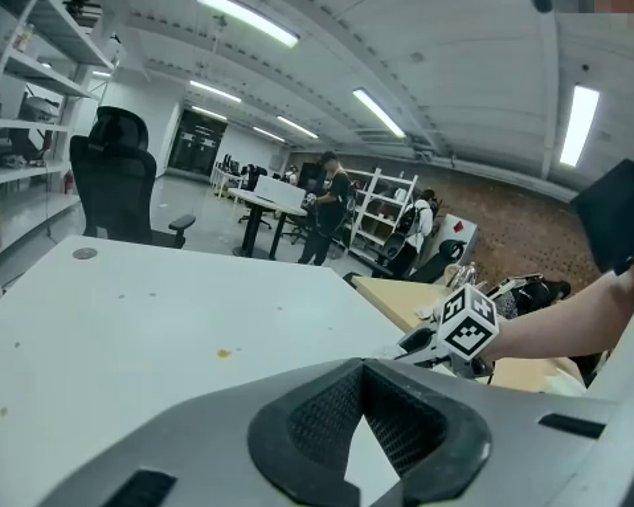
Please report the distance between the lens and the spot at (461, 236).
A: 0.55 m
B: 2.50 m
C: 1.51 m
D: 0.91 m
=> B: 2.50 m
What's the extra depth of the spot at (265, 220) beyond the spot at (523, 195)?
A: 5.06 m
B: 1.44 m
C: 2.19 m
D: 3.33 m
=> C: 2.19 m
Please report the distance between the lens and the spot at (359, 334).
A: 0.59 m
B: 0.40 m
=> B: 0.40 m
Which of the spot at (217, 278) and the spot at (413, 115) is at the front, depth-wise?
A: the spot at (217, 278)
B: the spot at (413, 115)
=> A: the spot at (217, 278)
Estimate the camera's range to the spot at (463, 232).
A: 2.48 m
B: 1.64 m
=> A: 2.48 m
